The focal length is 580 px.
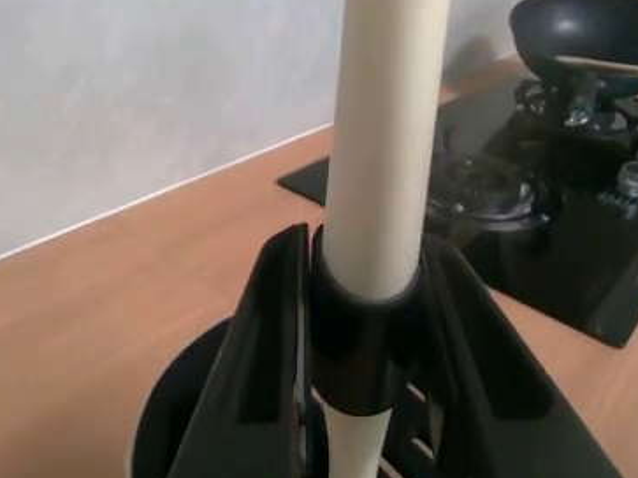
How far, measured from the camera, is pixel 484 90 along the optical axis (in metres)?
0.984

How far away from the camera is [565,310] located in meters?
0.531

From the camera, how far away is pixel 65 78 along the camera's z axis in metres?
0.547

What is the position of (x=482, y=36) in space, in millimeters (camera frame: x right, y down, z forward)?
(295, -367, 1059)

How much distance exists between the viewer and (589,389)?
45.5 cm

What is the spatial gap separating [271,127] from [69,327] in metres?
0.411

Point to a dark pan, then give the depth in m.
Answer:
(601, 27), 0.961 m

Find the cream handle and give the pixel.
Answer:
(392, 146)

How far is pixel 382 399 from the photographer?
0.381 feet

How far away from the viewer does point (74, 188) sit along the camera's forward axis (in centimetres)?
60.0

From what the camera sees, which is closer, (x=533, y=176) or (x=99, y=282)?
(x=99, y=282)

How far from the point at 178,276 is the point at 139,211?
13.6 centimetres

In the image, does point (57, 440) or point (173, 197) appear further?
point (173, 197)

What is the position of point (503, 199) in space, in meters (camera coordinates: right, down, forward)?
(0.208, -0.044, 0.651)

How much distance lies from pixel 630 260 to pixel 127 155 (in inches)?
21.62

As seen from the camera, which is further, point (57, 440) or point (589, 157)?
point (589, 157)

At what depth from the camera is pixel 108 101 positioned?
1.941 feet

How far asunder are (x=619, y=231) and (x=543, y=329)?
8.23 inches

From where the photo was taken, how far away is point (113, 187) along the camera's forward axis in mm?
636
